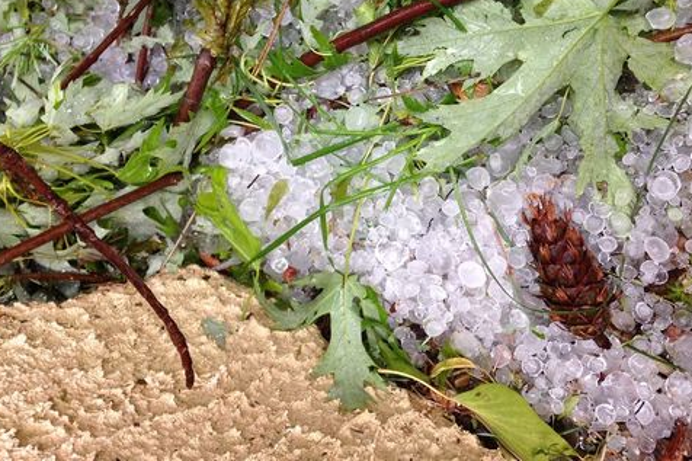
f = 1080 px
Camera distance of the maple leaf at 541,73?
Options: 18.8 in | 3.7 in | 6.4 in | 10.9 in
18.8 in
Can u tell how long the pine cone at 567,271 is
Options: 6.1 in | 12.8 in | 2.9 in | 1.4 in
2.9 in
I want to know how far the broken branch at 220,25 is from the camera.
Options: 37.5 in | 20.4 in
20.4 in
